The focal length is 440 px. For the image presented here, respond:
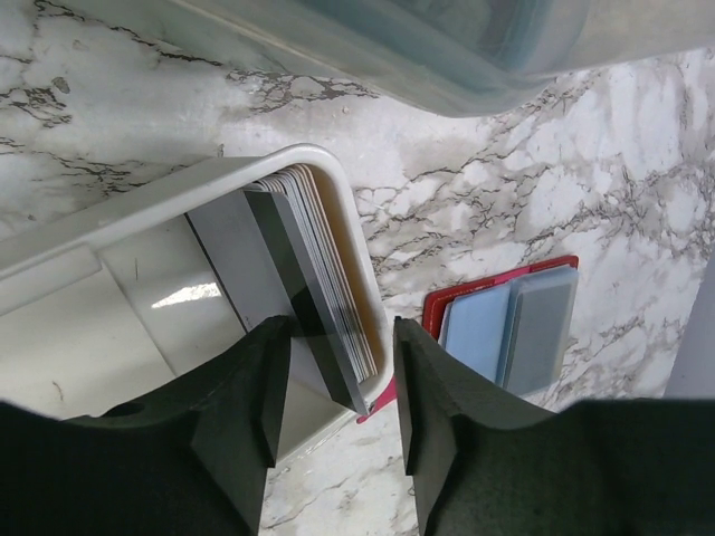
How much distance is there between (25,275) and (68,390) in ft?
0.289

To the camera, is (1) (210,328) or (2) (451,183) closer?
(1) (210,328)

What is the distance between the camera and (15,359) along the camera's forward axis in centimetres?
14.5

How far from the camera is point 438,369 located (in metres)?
0.097

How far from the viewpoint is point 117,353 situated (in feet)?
0.543

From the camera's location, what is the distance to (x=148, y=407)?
0.245ft

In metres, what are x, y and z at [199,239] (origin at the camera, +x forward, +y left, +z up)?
(0.168, 0.062, 0.013)

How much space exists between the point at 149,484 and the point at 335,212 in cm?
9.0

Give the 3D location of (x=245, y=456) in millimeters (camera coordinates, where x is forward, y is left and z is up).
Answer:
(89, 24, -37)

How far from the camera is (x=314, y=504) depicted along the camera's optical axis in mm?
254

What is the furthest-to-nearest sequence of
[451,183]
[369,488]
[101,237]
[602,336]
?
[602,336]
[369,488]
[451,183]
[101,237]

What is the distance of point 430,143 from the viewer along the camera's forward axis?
0.227 m

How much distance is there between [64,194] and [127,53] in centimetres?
5.1

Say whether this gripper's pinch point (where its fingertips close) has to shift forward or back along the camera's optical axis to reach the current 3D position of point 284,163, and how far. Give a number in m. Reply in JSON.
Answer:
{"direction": "back", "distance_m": 0.031}

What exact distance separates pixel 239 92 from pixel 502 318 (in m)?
0.213

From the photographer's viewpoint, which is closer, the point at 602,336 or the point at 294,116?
the point at 294,116

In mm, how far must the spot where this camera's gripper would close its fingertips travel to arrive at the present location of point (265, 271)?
33

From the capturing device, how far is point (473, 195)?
0.257m

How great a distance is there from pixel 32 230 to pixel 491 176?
224 mm

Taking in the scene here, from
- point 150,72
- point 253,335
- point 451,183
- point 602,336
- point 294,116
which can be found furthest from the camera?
point 602,336

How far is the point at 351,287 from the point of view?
144 mm

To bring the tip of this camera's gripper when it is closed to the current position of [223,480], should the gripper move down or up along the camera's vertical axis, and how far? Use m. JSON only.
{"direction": "down", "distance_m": 0.017}

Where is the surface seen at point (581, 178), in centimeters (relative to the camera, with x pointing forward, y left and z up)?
(32.0, -16.2, 7.0)

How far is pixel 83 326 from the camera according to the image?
0.510 ft

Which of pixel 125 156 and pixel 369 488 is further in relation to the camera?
pixel 369 488

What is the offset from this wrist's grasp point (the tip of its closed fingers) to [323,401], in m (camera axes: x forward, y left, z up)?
(0.010, 0.007, -0.028)

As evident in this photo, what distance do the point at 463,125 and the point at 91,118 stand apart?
6.87 inches
